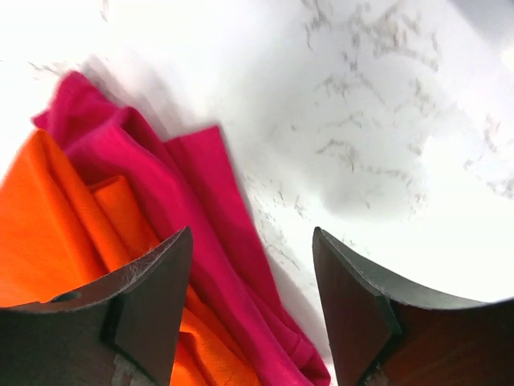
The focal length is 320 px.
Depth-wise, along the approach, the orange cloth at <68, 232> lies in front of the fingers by 0.7 cm.
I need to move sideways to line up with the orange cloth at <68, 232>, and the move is 9.3 cm left.
